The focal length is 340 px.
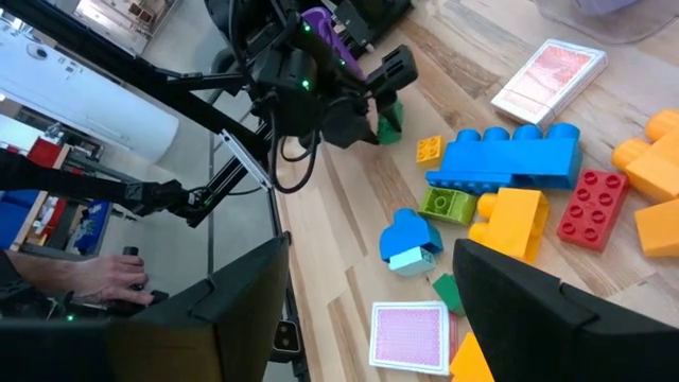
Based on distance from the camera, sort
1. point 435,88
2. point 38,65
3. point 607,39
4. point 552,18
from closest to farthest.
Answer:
point 607,39 → point 552,18 → point 435,88 → point 38,65

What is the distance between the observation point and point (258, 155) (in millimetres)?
750

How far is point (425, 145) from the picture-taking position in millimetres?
436

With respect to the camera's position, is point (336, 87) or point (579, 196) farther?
point (336, 87)

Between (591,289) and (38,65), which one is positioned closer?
(591,289)

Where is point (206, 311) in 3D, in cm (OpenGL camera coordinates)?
(-2.4, -2.1, -6.2)

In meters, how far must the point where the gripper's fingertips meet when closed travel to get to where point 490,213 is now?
0.264

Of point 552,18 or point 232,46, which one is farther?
point 552,18

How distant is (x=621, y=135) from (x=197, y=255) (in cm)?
279.7

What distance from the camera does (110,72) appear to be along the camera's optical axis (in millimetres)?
564

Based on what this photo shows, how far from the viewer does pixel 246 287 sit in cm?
7.2

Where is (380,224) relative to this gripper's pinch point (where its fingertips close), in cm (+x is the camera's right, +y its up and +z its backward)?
(4.2, -2.3, -35.0)

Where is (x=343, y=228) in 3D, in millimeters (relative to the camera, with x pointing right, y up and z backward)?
(4, -52, -504)

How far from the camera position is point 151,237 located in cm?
353.4

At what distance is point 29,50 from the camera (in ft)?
11.033

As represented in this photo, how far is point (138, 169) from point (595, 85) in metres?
4.885

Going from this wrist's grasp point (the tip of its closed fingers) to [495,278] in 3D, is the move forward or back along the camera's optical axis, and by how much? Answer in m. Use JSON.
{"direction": "back", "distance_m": 0.028}

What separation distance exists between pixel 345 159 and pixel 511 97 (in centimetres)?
26.6

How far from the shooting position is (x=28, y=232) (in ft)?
8.718

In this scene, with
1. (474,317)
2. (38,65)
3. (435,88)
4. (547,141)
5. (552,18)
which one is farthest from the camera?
(38,65)

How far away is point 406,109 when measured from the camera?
1.701ft

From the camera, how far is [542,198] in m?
0.310

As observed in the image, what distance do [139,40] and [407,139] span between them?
19.316 feet

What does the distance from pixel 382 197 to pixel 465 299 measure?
38.2 cm

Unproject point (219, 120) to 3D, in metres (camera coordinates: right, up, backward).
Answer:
(-0.241, 0.144, -0.684)

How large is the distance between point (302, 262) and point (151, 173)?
14.241 ft

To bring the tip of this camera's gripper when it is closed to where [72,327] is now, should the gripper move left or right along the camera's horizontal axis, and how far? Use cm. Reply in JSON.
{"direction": "left", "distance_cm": 3.8}
